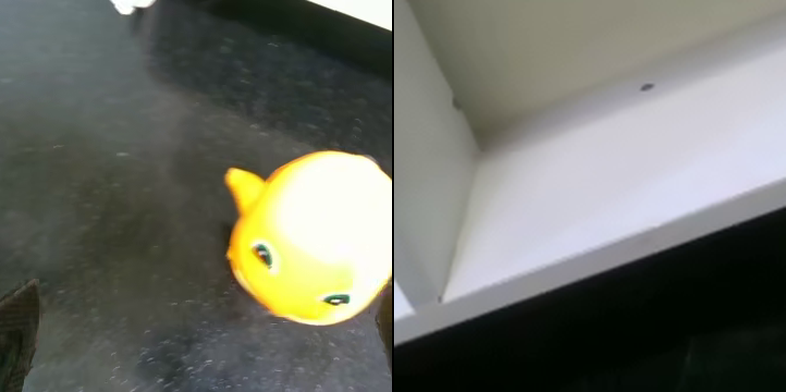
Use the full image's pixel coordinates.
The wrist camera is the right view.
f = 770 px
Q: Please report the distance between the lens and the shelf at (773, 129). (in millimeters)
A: 346 millimeters
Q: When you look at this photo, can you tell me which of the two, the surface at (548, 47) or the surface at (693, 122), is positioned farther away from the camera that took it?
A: the surface at (548, 47)
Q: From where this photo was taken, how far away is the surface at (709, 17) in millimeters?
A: 483 millimeters
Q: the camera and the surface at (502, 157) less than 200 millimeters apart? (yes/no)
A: no
